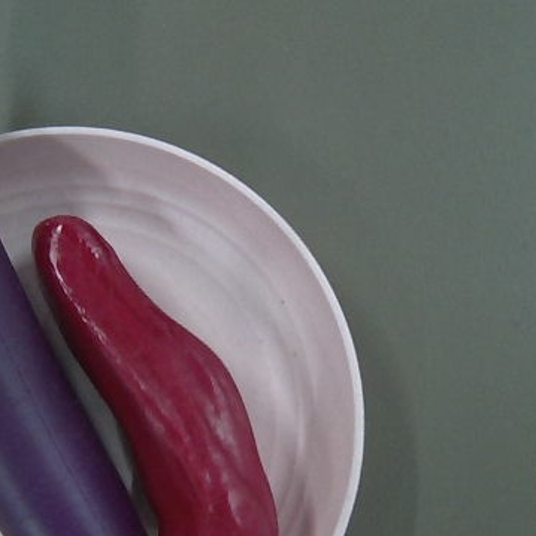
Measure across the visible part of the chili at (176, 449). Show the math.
Real size ≈ 3.9 cm
Endpoints: (136, 467), (249, 419)
Size in pixels = √((249 − 136)² + (467 − 419)²) = 123 px
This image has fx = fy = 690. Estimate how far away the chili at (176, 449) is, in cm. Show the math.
Distance from the camera = focal length × real size ÷ size in pixels = 690 × 3.9 ÷ 123 = 21.9 cm
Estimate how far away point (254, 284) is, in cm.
24.8
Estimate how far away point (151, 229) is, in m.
0.255
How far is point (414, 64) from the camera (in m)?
0.267
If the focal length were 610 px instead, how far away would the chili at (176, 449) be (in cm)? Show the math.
Distance from the camera = focal length × real size ÷ size in pixels = 610 × 3.9 ÷ 123 = 19.3 cm
